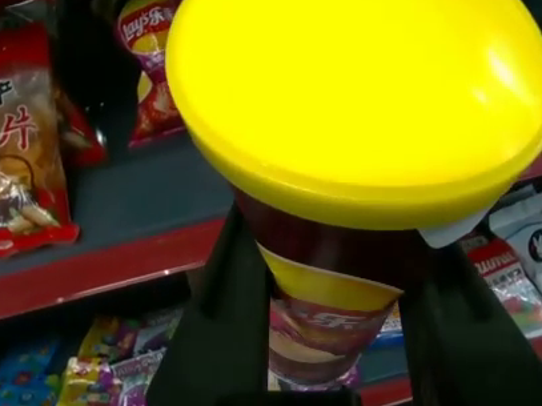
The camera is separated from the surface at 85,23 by 0.55 m.
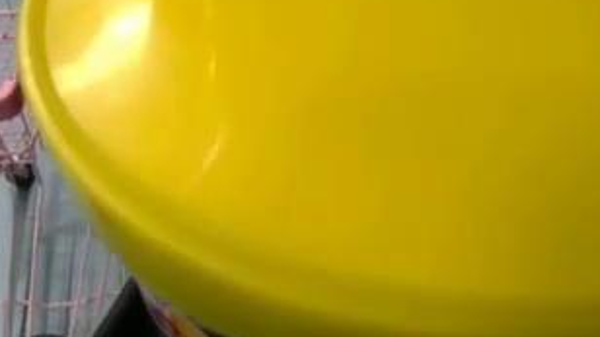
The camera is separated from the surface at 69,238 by 1.37 m.
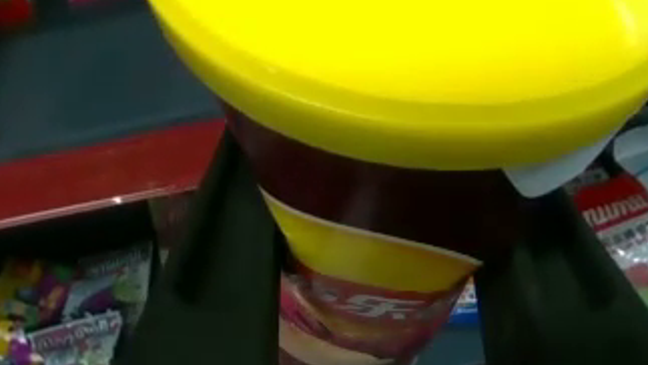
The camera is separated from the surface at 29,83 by 0.43 m.
